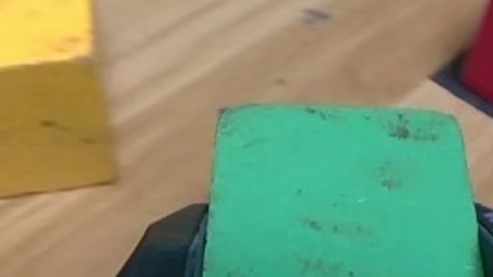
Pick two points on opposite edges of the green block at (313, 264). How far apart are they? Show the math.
Physical size ~ 3.9 cm
Opposite edges: (203, 261), (480, 269)
Apparent size = sqrt((480 - 203)**2 + (269 - 261)**2) = 277 px
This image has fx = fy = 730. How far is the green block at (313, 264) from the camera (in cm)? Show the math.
Distance from the camera = focal length * physical size / apparent size = 730 * 3.9 / 277 = 10.3 cm
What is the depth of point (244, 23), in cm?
18.9
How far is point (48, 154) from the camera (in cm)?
14.4
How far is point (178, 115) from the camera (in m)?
0.17
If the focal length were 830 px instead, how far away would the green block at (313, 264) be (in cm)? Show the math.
Distance from the camera = focal length * physical size / apparent size = 830 * 3.9 / 277 = 11.7 cm
